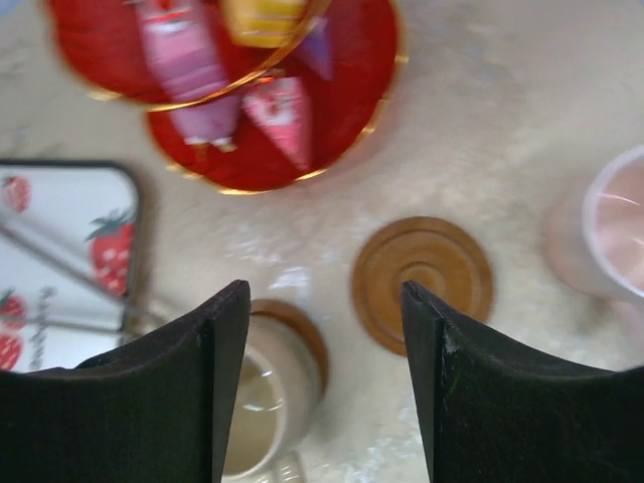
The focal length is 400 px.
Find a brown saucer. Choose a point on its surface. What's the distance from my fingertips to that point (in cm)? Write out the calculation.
Where the fingertips would meet: at (325, 288), depth ~ 15.0 cm
Brown saucer: at (428, 251), depth ~ 30.7 cm
Forward = object depth - fingertip depth = 30.7 - 15.0 = 15.7 cm
Right of the fingertips ~ 7.8 cm
Down from the fingertips ~ -1.3 cm
Total distance = sqrt(forward**2 + right**2 + down**2) = sqrt(15.7**2 + 7.8**2 + (-1.3)**2) = 17.6 cm
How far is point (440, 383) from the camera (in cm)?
9.8
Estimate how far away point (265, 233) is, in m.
0.34
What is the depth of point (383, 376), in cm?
31.2
